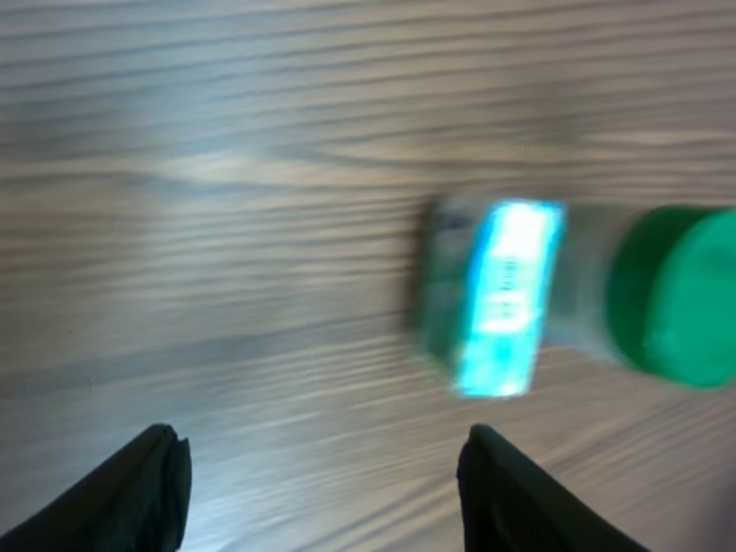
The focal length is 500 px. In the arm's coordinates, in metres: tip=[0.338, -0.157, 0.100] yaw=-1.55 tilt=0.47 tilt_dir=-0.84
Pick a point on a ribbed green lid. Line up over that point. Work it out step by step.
Ribbed green lid: at (696, 282)
Going straight down, the gripper lands at: (204, 321)
Error right in the picture ≈ 0.152 m
Error up in the picture ≈ 0.021 m
Picture right, in the arm's axes = (cos(yaw), sin(yaw)) = (cos(-1.55), sin(-1.55)) = (0.021, -1.000)
Picture up, in the arm's axes = (-sin(yaw), cos(yaw)) = (1.000, 0.021)
Move = error right × picture right + error up × picture up = 0.152 × (0.021, -1.000) + 0.021 × (1.000, 0.021) = (0.024, -0.152) m
New position = tip + move = (0.338, -0.157) + (0.024, -0.152) = (0.362, -0.309) m
Distance to move = √(0.024² + (-0.152)²) = 0.154 m
Lined up before the move (within 0.02 m)? 0.154 ≥ 0.02, so no
